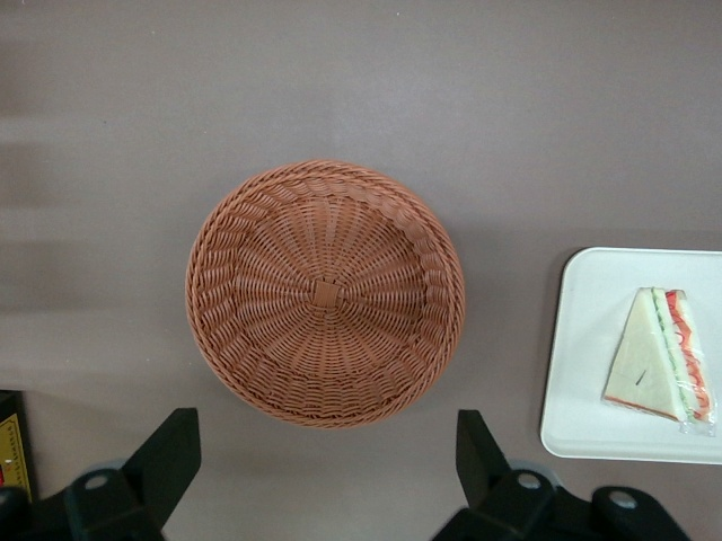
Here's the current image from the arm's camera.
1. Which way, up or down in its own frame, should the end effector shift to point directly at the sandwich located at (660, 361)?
down
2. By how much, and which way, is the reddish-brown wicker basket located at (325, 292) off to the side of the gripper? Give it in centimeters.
left by 3.0
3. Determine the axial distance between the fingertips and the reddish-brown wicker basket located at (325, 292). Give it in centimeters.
33.4
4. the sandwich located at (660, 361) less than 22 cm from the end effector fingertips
No.
